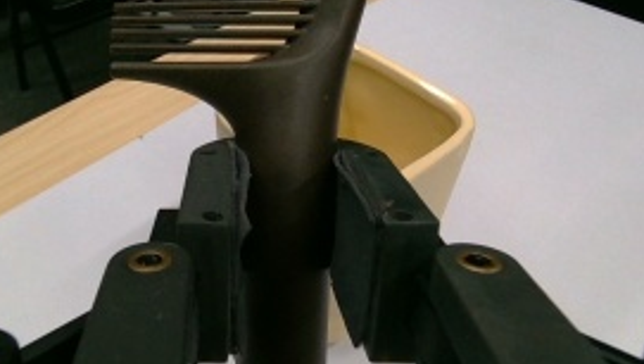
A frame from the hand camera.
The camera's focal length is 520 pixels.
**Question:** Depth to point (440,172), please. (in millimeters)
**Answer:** 200mm

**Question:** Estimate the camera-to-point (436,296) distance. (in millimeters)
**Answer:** 75mm

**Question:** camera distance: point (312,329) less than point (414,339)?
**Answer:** nope

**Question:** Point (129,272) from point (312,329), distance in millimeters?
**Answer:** 48mm

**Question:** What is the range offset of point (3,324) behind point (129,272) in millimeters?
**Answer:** 176mm

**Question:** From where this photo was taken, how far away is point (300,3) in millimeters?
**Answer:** 97mm

